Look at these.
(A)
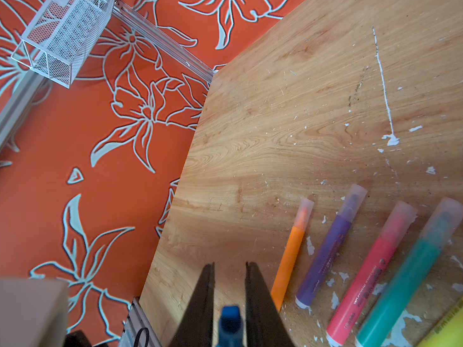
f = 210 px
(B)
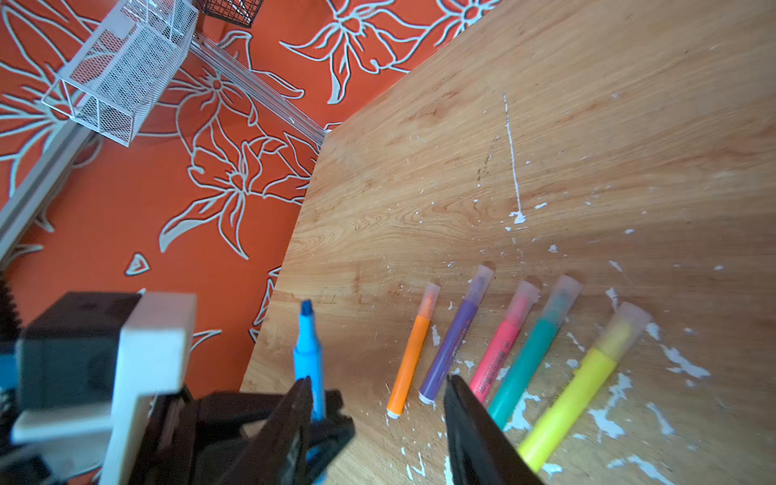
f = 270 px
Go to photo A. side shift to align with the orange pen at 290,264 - 7.4 centimetres to the right.
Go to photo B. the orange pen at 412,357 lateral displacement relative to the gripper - 3.7 centimetres to the right.
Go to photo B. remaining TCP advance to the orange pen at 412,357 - 13.9 centimetres.
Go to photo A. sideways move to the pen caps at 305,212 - 9.4 centimetres to the right.
